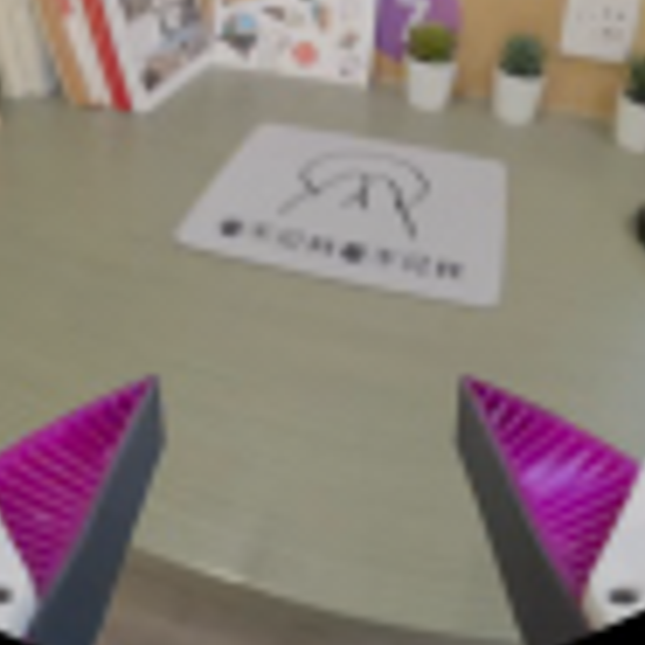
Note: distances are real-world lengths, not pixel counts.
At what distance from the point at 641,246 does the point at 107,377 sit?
1.440 ft

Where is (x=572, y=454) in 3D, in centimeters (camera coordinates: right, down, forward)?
(5.2, 3.1, 12.0)

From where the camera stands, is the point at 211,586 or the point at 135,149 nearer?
the point at 211,586

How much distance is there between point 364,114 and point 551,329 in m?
0.335

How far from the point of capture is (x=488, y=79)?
2.137 feet

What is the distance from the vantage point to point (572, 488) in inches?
4.27

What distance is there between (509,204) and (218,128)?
30.4 centimetres

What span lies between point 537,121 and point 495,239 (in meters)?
0.231

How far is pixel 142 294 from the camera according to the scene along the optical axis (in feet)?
1.418

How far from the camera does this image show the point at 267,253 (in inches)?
18.48

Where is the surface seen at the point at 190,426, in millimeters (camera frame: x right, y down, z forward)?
(-78, 66, 360)

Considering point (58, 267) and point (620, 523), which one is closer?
point (620, 523)

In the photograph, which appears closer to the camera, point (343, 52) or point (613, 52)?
point (613, 52)

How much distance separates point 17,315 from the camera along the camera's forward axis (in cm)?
41.0

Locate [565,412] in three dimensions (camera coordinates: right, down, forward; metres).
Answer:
(0.155, 0.066, 0.371)

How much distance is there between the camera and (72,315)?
16.33 inches

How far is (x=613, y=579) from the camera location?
0.259 feet

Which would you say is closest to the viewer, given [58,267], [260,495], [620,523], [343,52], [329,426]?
[620,523]

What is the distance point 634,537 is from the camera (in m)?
0.087

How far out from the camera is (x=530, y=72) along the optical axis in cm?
59.4

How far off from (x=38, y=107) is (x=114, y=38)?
0.144m

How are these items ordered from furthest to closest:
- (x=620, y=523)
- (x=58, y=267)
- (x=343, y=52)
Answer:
1. (x=343, y=52)
2. (x=58, y=267)
3. (x=620, y=523)

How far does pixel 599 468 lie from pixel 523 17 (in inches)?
24.39
